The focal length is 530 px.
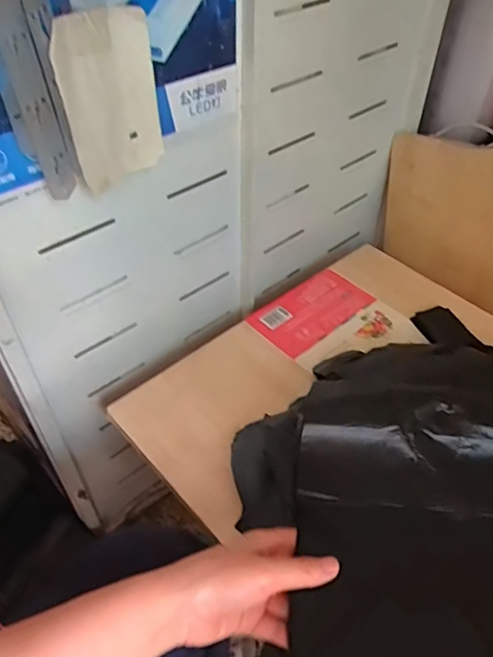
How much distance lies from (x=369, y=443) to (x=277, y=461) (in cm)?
9.0

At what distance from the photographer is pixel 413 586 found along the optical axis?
41.6cm

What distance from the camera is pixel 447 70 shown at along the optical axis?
782 mm

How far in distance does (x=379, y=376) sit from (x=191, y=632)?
32.0cm

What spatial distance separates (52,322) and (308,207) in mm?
413

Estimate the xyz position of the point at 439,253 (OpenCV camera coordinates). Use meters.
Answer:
(0.300, -0.117, 0.819)

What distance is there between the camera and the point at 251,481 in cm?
52.6

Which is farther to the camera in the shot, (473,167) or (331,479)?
(473,167)

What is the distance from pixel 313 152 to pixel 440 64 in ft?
0.808

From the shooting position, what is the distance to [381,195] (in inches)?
36.16

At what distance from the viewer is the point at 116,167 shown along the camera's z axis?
519 millimetres

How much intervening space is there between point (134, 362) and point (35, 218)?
0.268 m

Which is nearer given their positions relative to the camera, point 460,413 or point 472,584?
point 472,584

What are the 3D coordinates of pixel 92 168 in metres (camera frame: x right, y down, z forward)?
(-0.143, -0.149, 0.492)

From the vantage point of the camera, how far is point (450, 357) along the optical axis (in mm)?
619

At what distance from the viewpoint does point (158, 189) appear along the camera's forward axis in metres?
0.584

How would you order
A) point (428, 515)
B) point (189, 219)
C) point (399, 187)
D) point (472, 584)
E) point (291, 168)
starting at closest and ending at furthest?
point (472, 584), point (428, 515), point (189, 219), point (291, 168), point (399, 187)

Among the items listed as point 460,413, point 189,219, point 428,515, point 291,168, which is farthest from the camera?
point 291,168

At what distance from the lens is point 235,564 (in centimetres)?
37.0

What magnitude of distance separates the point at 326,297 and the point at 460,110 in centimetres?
36.2

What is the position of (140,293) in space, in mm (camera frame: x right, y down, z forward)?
(-132, -43, 658)

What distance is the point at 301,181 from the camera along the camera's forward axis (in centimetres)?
75.1

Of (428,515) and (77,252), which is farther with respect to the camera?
(77,252)
